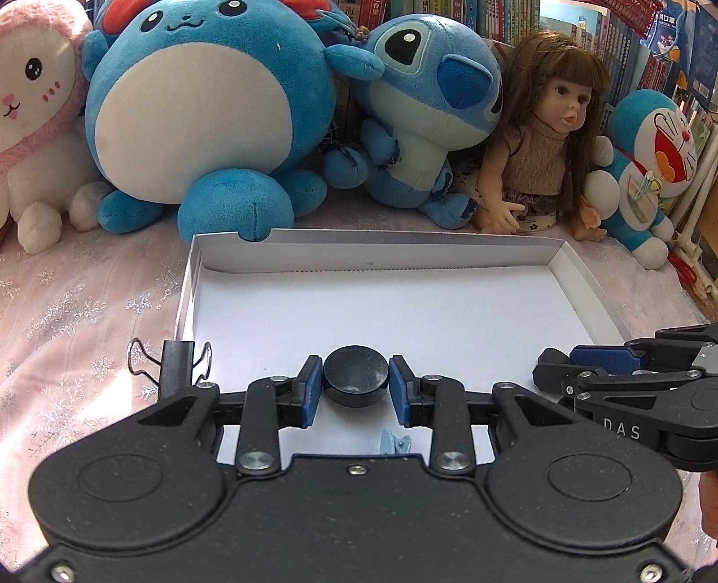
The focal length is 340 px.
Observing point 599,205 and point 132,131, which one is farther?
point 599,205

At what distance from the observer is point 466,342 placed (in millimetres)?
209

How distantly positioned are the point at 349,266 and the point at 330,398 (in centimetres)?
9.5

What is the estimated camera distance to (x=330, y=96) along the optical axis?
0.717 feet

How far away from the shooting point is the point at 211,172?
197 mm

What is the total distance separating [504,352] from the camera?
8.17 inches

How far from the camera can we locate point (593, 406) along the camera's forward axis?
113 mm

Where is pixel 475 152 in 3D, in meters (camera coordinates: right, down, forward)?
(0.122, -0.134, 0.311)

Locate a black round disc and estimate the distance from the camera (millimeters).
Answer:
[356,375], 151 millimeters

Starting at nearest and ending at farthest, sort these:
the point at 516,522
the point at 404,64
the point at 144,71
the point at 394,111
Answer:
the point at 516,522
the point at 144,71
the point at 404,64
the point at 394,111

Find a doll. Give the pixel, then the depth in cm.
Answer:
(543, 148), 28.9 cm

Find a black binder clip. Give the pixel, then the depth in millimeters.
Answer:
(177,363), 127 millimeters

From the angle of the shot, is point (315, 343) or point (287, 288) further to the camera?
point (287, 288)

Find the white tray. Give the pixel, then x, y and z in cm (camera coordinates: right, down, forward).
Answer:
(404, 258), at (3.4, -1.7, 23.4)

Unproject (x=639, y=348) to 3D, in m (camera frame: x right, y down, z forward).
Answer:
(0.176, 0.040, 0.150)

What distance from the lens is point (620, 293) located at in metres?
0.28

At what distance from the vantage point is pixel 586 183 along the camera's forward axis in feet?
1.04

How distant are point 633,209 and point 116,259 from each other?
1.855 ft

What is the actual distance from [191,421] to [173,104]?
7.40 inches

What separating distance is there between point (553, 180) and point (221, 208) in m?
0.34

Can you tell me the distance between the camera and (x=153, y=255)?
218mm
